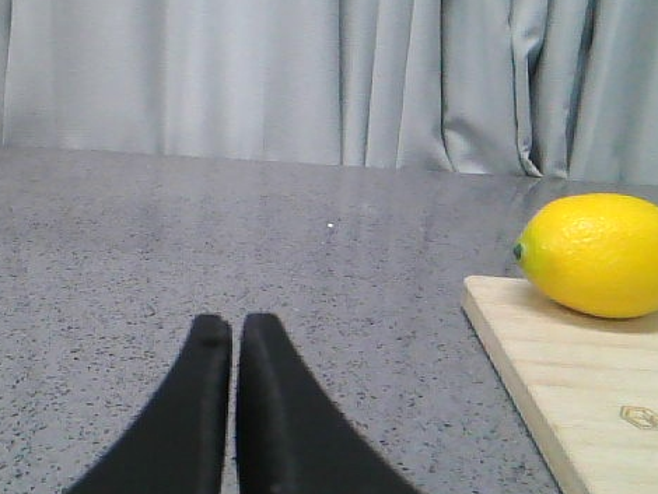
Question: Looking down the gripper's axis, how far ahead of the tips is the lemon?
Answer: ~206 mm

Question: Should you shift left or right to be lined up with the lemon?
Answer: right

